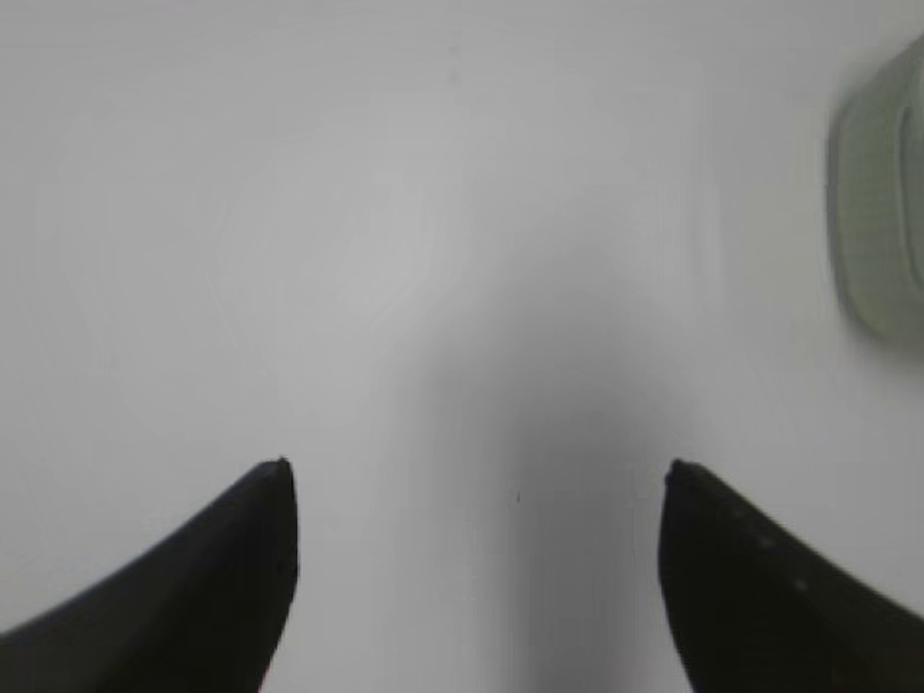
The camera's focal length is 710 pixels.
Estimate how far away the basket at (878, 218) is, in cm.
34.0
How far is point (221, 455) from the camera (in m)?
0.35
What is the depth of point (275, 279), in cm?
35.2
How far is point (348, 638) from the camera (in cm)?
35.5
